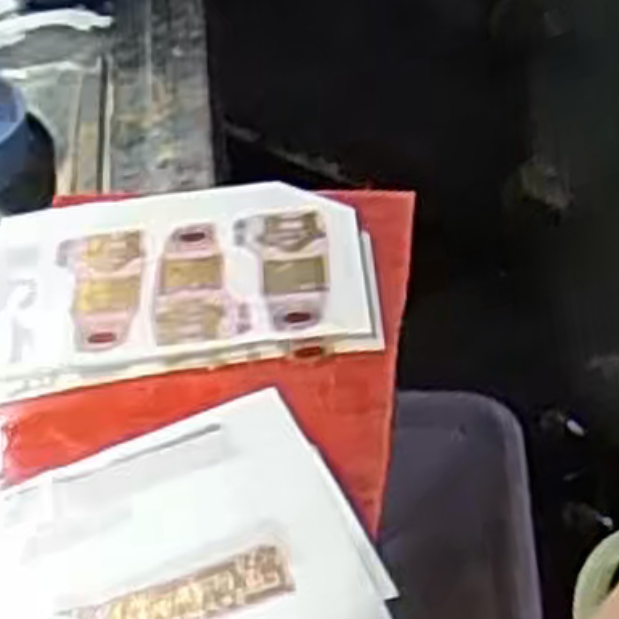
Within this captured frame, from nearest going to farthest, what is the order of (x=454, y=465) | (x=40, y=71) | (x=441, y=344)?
1. (x=40, y=71)
2. (x=454, y=465)
3. (x=441, y=344)

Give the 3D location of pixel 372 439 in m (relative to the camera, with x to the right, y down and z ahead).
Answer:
(0.029, 0.059, 0.575)

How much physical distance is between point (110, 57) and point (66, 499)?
17.25 inches

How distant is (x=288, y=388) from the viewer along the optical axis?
0.611 metres

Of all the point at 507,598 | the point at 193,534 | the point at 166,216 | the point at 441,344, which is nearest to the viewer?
the point at 193,534

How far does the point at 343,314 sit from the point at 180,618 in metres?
0.198

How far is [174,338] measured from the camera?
0.639 m

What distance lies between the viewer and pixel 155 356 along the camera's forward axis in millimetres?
632

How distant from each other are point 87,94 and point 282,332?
312mm

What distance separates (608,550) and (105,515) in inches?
9.53

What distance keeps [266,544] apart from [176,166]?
0.320 m

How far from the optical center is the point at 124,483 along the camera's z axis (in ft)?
1.844

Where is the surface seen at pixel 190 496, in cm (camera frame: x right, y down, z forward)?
(-5.2, 8.1, 54.9)

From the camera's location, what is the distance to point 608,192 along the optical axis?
1824mm

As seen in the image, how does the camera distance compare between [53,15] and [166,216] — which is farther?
[53,15]

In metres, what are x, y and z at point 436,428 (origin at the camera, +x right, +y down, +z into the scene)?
(0.124, 0.115, 1.229)

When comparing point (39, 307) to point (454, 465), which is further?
point (454, 465)

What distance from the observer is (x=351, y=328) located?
637 mm

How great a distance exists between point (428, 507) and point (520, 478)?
0.152 meters

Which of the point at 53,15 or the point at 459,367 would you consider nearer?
the point at 53,15

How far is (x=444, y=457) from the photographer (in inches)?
48.87

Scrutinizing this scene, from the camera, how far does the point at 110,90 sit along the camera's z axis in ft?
2.813

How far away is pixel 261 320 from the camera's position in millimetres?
642
